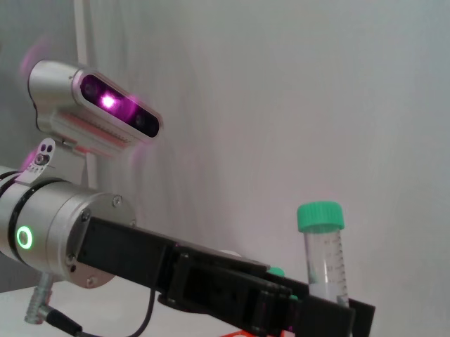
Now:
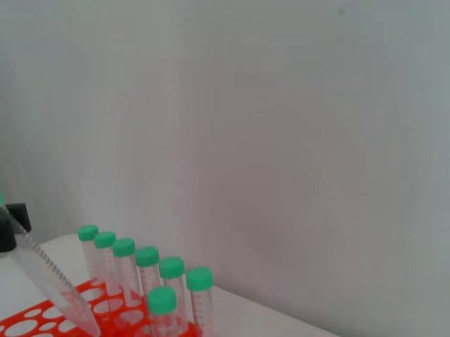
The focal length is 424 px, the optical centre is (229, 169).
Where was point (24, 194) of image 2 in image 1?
[186, 197]
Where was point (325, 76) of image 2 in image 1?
out of view
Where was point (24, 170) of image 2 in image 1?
[192, 175]
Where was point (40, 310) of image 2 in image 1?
out of view
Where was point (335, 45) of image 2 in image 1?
out of view
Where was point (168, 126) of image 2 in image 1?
[368, 173]
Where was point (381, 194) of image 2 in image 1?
out of view
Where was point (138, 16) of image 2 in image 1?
[363, 50]
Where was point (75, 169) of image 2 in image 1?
[245, 188]
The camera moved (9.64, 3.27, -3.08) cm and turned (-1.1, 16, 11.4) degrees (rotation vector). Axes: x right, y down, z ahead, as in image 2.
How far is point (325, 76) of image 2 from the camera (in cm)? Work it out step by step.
Match in image 1: out of view, so can't triangulate
Estimated depth ~ 39.9 cm
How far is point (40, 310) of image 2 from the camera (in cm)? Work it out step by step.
Match in image 1: out of view, so can't triangulate
Estimated depth ~ 45.8 cm
